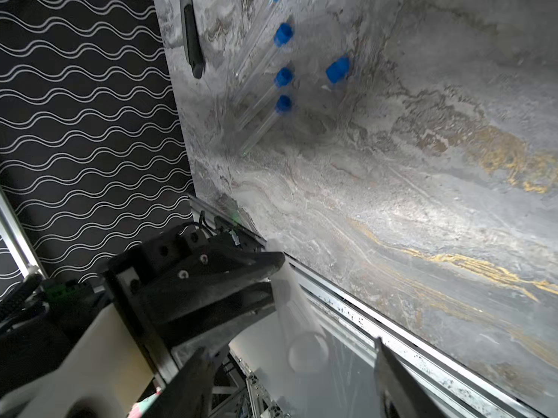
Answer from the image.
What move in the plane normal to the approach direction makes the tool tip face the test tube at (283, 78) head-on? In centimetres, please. Left by 1.9 cm, then up by 9.5 cm.
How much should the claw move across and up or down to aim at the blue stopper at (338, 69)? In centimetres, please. Right by 3.9 cm, then up by 10.1 cm.
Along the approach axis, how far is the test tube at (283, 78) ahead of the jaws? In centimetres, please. 28.5 cm.
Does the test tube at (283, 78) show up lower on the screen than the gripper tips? No.
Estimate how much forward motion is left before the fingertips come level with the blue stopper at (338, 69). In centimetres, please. 22.0 cm.
